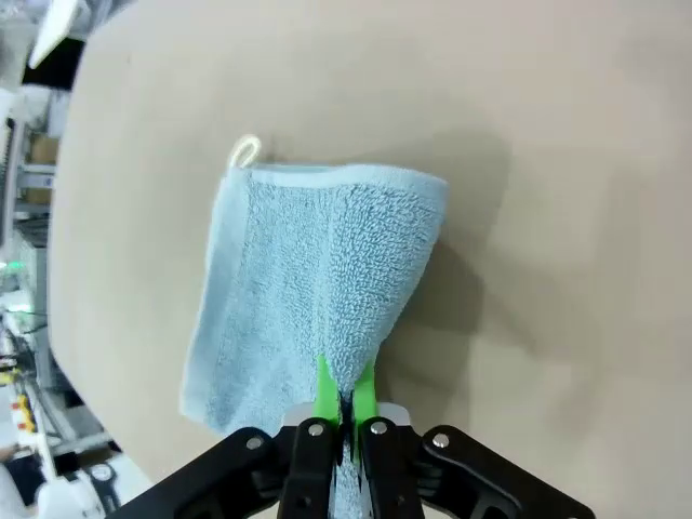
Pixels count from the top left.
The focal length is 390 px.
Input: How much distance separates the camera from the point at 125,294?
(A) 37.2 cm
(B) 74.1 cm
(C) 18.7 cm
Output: (A)
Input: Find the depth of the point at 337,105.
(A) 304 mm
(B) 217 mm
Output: (B)
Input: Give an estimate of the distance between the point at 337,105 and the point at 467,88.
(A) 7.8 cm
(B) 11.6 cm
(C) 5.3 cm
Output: (A)
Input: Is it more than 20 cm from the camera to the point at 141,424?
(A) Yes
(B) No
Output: (A)
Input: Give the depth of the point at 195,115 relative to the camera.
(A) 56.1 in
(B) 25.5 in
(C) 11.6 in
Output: (C)
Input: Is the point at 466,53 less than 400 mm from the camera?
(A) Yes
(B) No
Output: (A)
